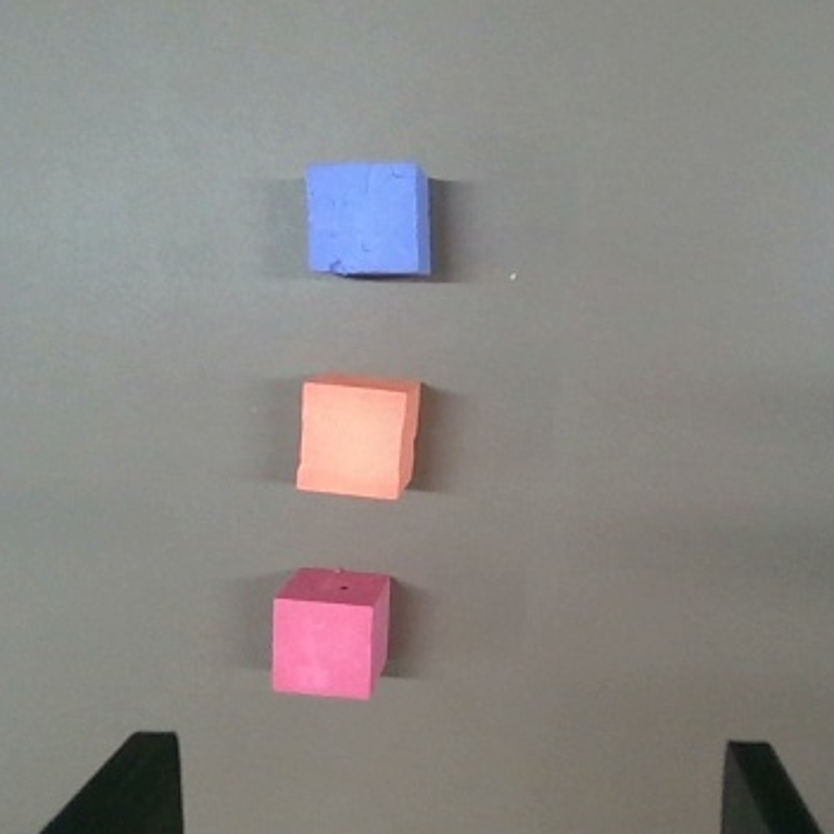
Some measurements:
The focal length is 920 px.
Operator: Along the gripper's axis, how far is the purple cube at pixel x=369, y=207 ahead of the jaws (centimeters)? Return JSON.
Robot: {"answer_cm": 35.5}
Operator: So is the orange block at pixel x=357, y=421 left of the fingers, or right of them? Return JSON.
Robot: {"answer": "left"}
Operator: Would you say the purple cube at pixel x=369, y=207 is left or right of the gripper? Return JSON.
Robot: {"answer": "left"}
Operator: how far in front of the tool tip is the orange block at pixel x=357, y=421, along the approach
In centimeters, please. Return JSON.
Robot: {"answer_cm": 36.2}
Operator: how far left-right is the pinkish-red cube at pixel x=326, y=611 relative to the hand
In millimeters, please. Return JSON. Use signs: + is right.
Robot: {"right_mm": -99}
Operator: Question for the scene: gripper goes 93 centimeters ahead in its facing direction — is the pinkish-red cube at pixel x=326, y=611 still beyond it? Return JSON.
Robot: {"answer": false}
